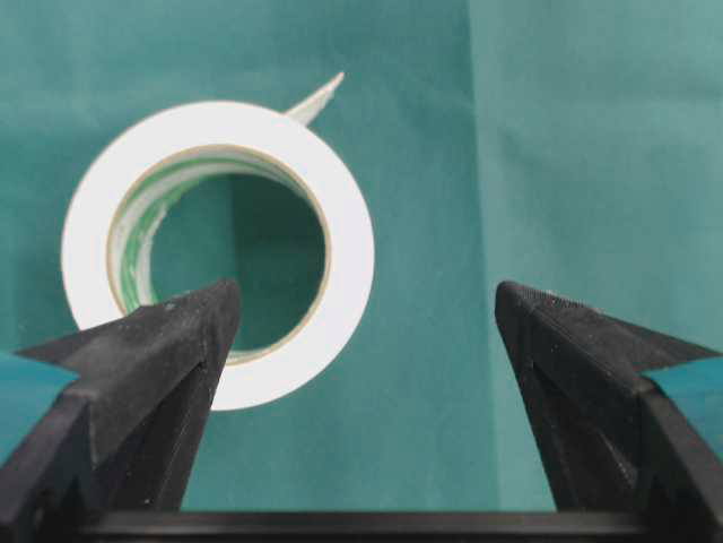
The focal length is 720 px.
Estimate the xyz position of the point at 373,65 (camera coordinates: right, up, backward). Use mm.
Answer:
(10, 85, -303)

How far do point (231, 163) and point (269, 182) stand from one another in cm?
2.7

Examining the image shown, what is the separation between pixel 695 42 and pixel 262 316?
217mm

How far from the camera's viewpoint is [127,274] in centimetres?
26.3

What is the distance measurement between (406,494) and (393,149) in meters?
0.14

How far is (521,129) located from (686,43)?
0.08m

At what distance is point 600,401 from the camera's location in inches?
3.85

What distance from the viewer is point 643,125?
0.981 feet

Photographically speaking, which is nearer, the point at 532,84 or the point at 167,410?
the point at 167,410

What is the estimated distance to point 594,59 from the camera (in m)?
0.30

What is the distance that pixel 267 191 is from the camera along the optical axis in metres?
0.29

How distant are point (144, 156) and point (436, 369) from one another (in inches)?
5.44

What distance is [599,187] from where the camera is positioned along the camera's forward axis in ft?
0.97

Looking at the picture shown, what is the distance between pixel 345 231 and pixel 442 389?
0.279 ft

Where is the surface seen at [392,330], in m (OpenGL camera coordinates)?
(0.017, -0.026, -0.290)

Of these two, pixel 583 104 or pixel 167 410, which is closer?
pixel 167 410

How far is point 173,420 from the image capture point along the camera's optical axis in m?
0.13

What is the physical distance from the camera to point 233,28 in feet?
0.99

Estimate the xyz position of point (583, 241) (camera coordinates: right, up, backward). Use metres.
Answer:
(0.096, 0.010, -0.294)

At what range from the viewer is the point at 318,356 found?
0.782 ft
